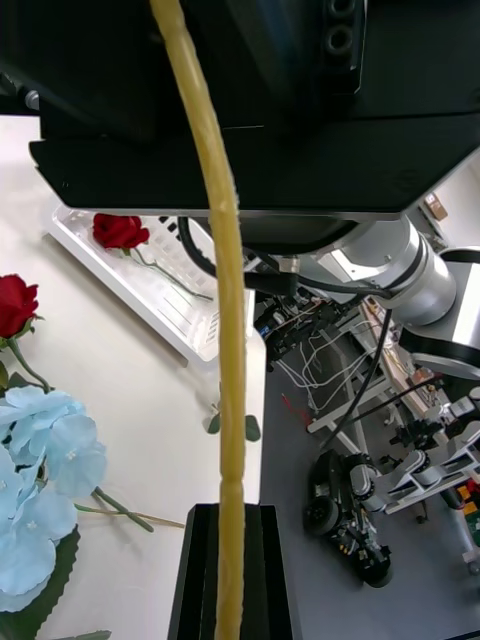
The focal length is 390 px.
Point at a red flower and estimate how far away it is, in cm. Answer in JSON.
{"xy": [17, 303], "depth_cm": 37.7}
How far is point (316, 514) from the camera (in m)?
2.074
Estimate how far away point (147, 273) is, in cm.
74.8
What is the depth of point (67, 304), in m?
0.535
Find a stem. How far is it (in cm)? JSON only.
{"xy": [20, 358], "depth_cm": 39.8}
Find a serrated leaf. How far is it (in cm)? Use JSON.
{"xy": [27, 623], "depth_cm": 24.2}
